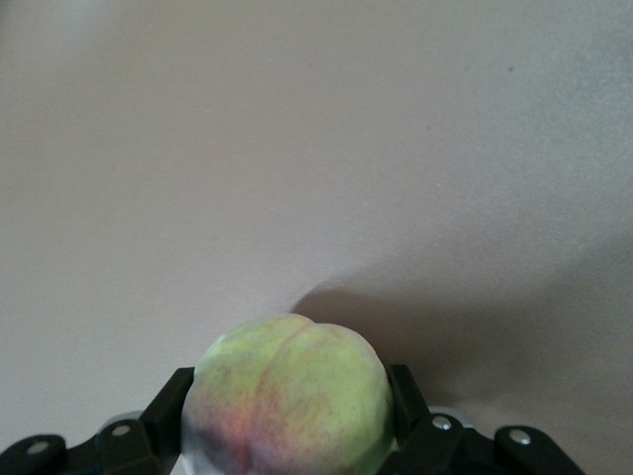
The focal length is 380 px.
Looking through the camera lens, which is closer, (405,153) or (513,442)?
(513,442)

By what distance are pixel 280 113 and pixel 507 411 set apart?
0.520 feet

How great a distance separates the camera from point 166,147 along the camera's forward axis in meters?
0.21

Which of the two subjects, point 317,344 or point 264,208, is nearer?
point 317,344

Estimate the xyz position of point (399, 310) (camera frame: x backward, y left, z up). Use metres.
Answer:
(-0.160, -0.034, -0.030)

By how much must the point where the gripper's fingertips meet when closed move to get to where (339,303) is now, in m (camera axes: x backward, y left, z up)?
(-0.007, -0.020, 0.031)

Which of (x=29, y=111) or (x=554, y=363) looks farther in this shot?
(x=29, y=111)

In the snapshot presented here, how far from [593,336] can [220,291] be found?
16.2cm

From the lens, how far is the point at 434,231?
153mm

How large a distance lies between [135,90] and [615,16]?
0.23 m

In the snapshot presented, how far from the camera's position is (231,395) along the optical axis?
0.406 feet

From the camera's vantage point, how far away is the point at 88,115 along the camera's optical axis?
0.793 ft

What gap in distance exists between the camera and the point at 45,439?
0.10 metres

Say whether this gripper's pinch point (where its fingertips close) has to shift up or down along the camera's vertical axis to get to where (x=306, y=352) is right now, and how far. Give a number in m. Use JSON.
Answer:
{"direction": "up", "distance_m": 0.021}

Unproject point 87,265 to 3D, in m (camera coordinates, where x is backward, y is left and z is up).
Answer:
(-0.245, 0.149, -0.017)

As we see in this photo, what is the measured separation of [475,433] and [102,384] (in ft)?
0.75

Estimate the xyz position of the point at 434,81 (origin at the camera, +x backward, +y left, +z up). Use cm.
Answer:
(-15.2, -4.6, 6.3)

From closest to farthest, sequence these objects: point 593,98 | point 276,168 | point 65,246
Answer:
point 593,98, point 276,168, point 65,246

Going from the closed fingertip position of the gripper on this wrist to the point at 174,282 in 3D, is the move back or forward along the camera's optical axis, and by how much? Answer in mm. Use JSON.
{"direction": "forward", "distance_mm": 49}

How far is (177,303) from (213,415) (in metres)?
0.10

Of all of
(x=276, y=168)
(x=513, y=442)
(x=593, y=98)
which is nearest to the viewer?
(x=513, y=442)

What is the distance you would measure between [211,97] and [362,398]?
0.537 feet

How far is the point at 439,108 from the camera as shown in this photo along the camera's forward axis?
5.97 inches

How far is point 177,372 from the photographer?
145 millimetres

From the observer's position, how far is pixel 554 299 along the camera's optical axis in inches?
5.34

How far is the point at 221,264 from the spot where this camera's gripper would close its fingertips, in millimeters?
71

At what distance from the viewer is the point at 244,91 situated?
0.626 feet
